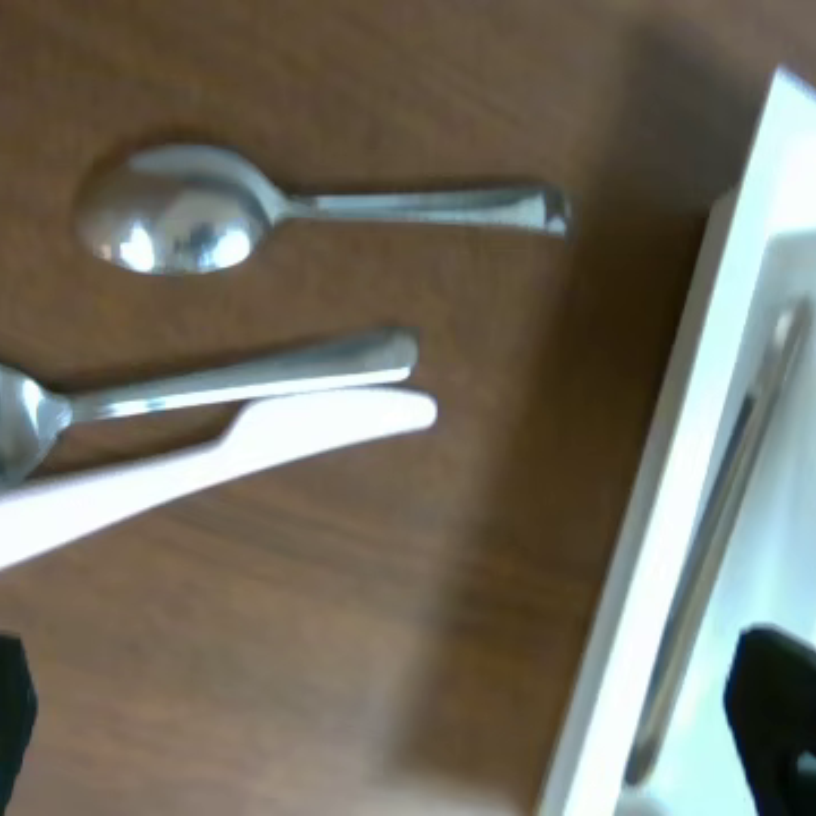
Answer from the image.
Query: In the left-right direction, how far is the spoon at <180, 211> from the fingers?
Result: Measured left/right from the fingertips, the spoon at <180, 211> sits 6.9 cm to the left.
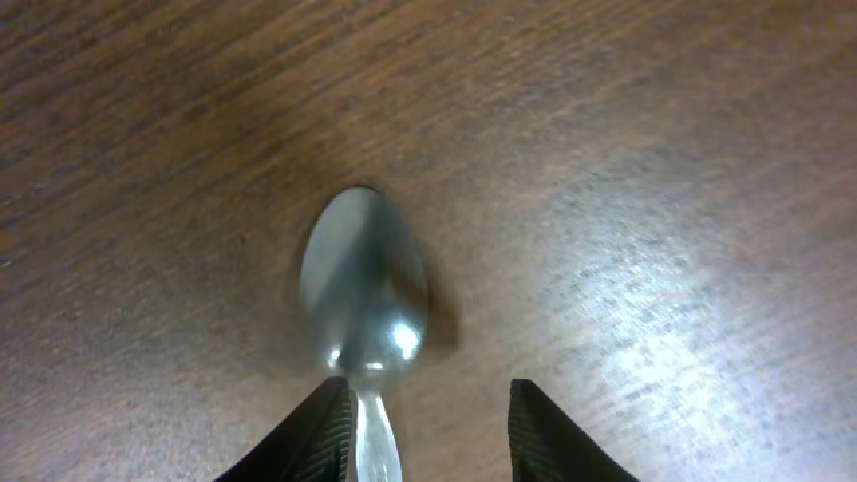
Query: In the left-right direction, how far is the metal spoon at <362, 269> from the fingers?
Result: Measured left/right from the fingertips, the metal spoon at <362, 269> sits 1.4 cm to the left.
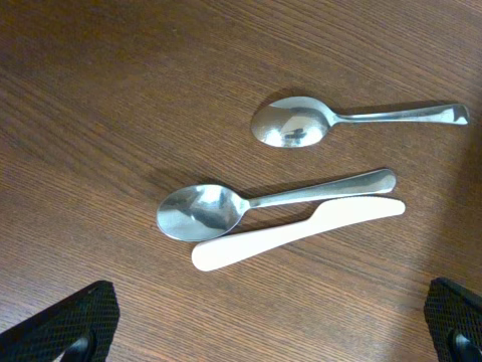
Query: In the left-right direction, how far is the spoon at <291, 124> from the fingers?
Result: Measured left/right from the fingertips, the spoon at <291, 124> sits 1.4 cm to the right.
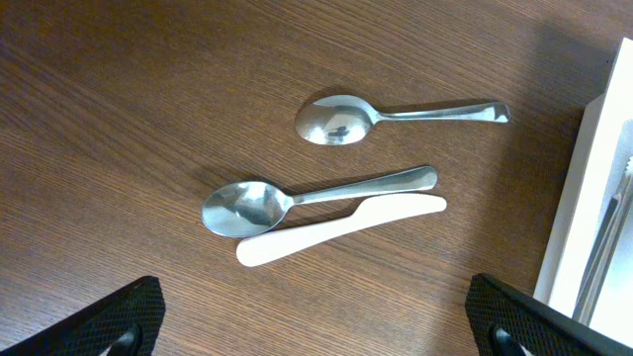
Query: In the left-right direction, how far is the spoon at <339, 118> from the fingers?
Result: Measured left/right from the fingertips, the spoon at <339, 118> sits 1.8 cm to the right.
